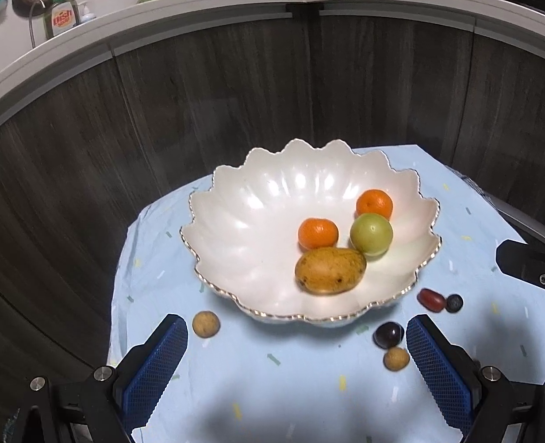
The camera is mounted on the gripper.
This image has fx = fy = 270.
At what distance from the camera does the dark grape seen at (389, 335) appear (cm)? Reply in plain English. The distance between the lens and the dark grape seen at (389, 335) is 20.8 centimetres.
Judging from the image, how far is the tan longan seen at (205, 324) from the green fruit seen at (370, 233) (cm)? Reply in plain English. The Euclidean distance from the tan longan seen at (205, 324) to the green fruit seen at (370, 233) measures 19.1 centimetres.
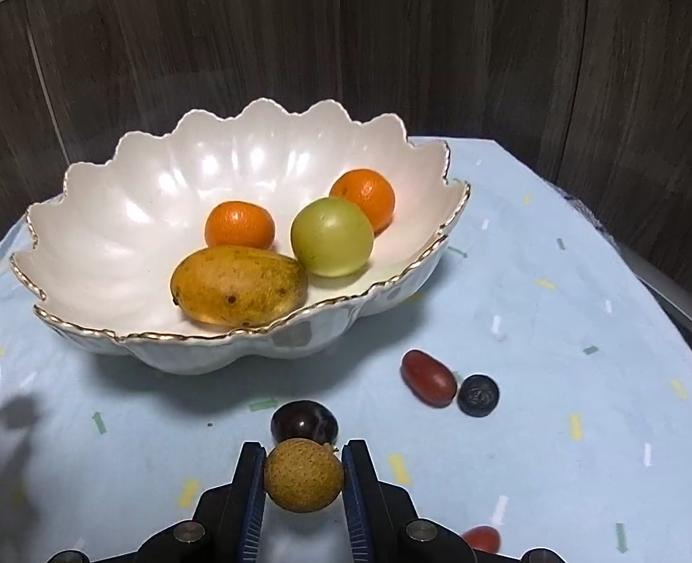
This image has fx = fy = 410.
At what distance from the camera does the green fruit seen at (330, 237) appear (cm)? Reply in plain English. The distance between the lens and the green fruit seen at (330, 237) is 22.5 centimetres.
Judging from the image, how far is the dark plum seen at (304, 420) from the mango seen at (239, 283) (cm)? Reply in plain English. The Euclidean distance from the dark plum seen at (304, 420) to the mango seen at (239, 283) measures 8.0 centimetres.
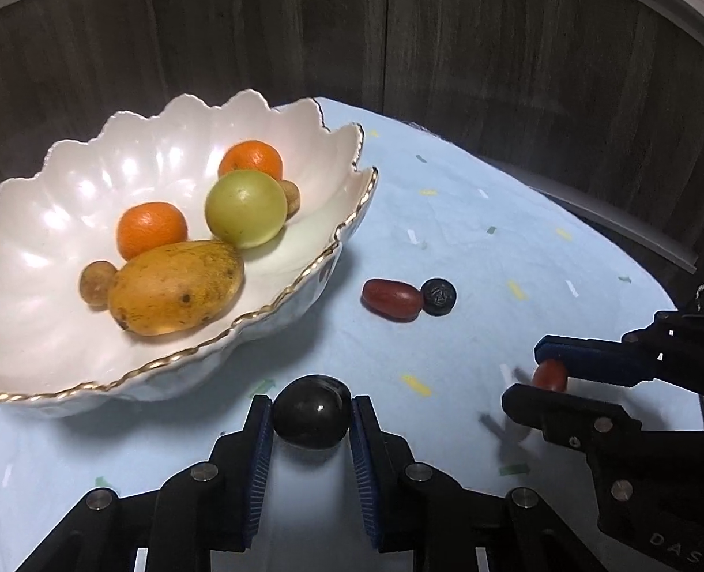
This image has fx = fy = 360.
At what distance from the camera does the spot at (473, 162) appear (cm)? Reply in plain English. The distance between the lens and the spot at (473, 162) is 31.4 centimetres.
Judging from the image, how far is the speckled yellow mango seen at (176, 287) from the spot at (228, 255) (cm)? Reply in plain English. The Euclidean distance from the speckled yellow mango seen at (176, 287) to the spot at (228, 255) measures 3.4 centimetres.
